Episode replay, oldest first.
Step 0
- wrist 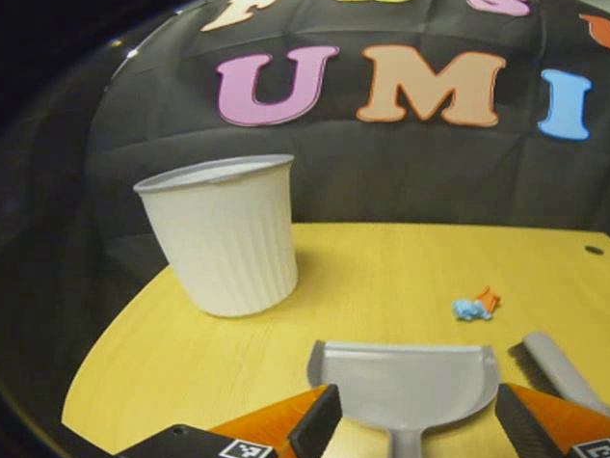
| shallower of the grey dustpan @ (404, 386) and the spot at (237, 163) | the grey dustpan @ (404, 386) |
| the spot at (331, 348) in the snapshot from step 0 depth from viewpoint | 0.34m |
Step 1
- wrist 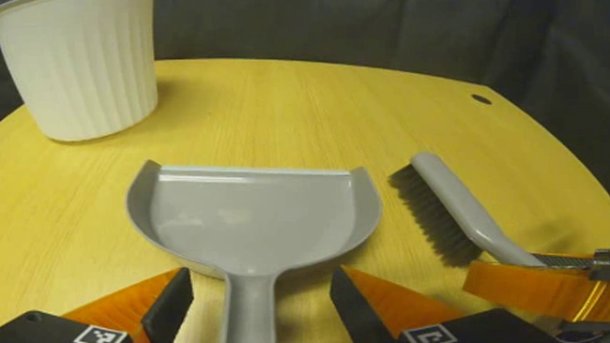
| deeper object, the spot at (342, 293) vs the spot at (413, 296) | the spot at (342, 293) |
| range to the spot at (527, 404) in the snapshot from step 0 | 0.08m |
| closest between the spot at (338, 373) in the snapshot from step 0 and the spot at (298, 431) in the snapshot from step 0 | the spot at (298, 431) in the snapshot from step 0 |
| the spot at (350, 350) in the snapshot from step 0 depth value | 0.33m |
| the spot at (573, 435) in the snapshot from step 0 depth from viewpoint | 0.05m |
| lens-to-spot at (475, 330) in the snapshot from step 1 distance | 0.08m |
